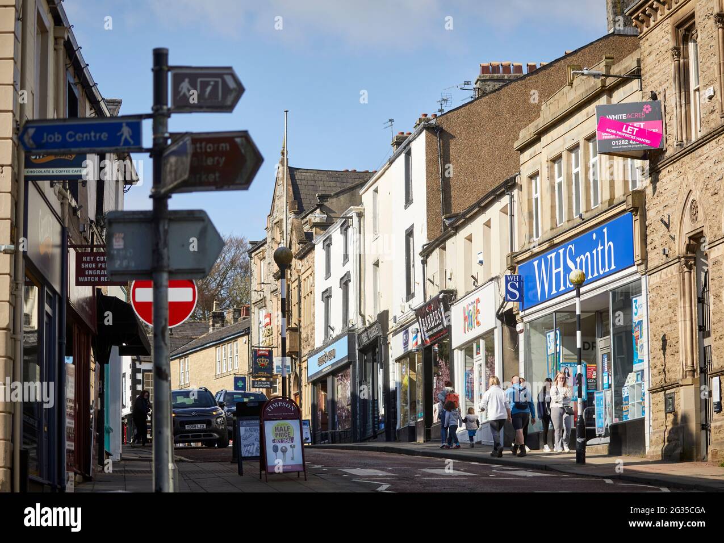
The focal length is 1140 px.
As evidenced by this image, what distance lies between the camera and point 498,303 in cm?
3179

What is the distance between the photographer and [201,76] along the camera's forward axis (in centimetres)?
907

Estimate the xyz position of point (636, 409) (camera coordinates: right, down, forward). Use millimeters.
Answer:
(5870, 2941, 24315)

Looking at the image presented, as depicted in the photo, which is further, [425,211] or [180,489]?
[425,211]

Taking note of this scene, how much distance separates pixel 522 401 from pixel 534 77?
53.7 feet

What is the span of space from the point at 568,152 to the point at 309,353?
31.8 meters

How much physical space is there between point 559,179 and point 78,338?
46.1 ft

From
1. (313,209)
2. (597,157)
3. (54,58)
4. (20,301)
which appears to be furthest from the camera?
(313,209)

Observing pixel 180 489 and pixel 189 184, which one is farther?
pixel 180 489

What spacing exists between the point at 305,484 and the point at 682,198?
10.1 m

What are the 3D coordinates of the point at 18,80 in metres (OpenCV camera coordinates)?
(-4.16, -2.32, 13.81)

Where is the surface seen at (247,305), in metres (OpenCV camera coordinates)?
(-7.48, 2.25, 74.64)

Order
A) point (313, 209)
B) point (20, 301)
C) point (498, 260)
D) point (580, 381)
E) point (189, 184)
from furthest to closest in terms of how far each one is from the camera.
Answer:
1. point (313, 209)
2. point (498, 260)
3. point (580, 381)
4. point (20, 301)
5. point (189, 184)

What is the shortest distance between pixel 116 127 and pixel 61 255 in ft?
26.6

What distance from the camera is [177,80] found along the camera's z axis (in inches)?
357

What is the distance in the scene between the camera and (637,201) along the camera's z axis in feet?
78.3

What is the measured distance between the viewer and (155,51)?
9137 millimetres

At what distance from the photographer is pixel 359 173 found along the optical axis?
213 feet

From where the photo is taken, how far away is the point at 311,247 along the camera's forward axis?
5863 cm

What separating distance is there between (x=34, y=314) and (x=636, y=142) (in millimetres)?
13110

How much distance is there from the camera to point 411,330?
133 feet

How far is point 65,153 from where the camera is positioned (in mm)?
9498

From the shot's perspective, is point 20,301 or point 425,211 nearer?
point 20,301
